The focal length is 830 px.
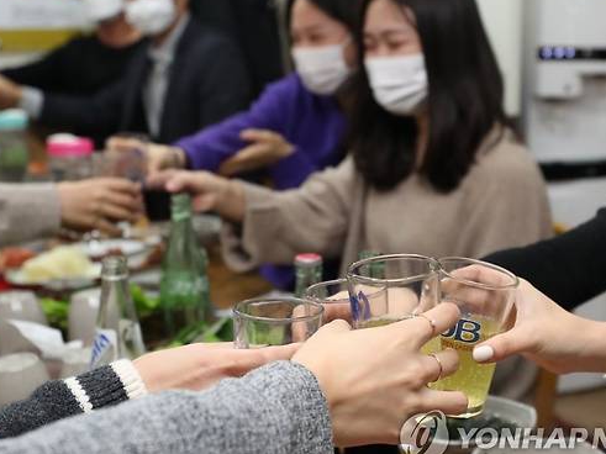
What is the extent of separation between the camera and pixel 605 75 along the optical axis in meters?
2.93

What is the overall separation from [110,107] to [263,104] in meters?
1.57

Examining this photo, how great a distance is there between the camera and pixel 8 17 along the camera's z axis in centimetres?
427

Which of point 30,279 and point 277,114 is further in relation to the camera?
point 277,114

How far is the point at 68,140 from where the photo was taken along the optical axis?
2.42 metres

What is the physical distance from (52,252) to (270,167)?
2.39 feet

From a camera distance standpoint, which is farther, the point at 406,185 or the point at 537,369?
the point at 406,185

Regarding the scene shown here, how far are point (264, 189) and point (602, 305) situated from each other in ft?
4.01

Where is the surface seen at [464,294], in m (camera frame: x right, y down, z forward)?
(0.15, 0.06, 0.75)

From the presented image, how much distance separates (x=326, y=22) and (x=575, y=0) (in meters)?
1.05

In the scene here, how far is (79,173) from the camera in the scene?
224 centimetres

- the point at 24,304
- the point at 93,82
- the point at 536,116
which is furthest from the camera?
the point at 93,82

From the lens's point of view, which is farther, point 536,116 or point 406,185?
point 536,116

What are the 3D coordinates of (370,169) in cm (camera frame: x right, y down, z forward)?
(15, -13, 185)

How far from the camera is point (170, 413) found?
570 millimetres

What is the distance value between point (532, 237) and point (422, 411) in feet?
3.42

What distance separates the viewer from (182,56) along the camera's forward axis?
3001 mm

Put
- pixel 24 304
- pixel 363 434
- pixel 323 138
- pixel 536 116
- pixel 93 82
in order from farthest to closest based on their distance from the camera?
pixel 93 82 → pixel 536 116 → pixel 323 138 → pixel 24 304 → pixel 363 434

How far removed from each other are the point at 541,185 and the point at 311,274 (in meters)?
0.67

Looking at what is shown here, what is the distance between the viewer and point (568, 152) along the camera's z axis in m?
2.95

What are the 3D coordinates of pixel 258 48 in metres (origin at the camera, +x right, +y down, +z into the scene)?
(-0.22, -0.86, 4.01)

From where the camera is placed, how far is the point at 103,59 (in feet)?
13.6

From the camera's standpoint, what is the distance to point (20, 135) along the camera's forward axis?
9.86 ft
